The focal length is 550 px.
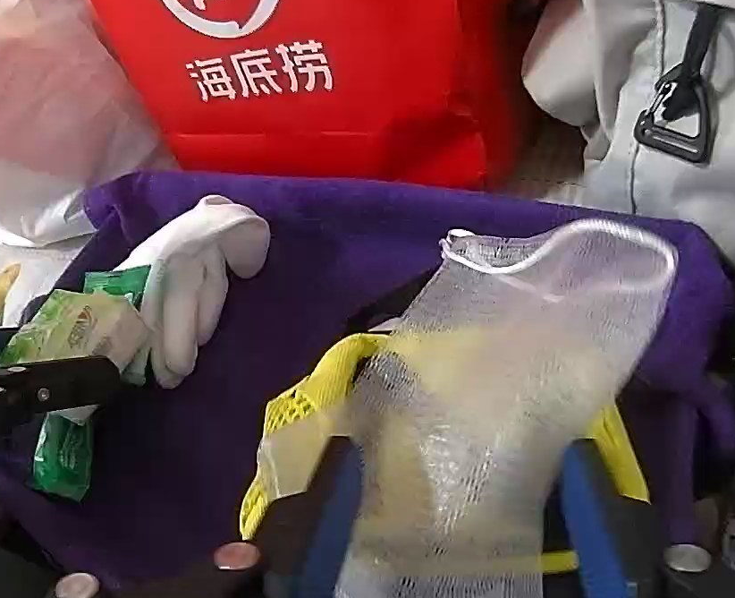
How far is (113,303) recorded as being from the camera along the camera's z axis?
0.243 metres

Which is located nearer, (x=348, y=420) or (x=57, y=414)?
(x=348, y=420)

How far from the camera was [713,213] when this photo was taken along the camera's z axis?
18.6 cm

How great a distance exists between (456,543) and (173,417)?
7.07 inches

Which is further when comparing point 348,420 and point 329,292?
point 329,292

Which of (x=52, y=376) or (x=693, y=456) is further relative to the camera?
(x=52, y=376)

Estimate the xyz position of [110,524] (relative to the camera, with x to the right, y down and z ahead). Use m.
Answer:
(-0.118, 0.097, 0.211)

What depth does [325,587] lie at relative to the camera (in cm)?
8.2

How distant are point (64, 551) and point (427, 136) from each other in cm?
24.4

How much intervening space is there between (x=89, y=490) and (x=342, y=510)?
0.186 metres

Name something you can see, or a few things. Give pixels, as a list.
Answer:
- white mesh pouch (486,420)

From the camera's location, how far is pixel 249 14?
0.237m

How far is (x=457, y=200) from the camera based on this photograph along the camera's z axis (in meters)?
0.240

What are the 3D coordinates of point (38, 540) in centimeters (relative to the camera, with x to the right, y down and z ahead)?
(-14.5, 9.8, 18.7)

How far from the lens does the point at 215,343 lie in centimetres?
26.8

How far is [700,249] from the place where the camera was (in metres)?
0.182

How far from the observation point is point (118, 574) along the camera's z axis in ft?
0.568

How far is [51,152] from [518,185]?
310mm
